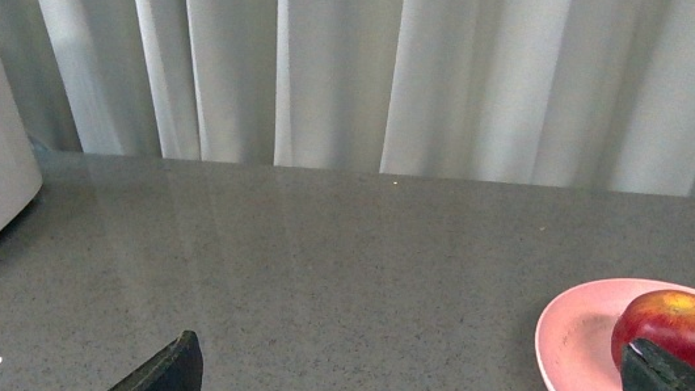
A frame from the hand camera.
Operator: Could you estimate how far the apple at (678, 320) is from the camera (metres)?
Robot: Around 0.365 m
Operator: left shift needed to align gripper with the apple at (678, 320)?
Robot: No
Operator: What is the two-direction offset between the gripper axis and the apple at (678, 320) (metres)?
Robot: Right by 0.217 m, then down by 0.160 m
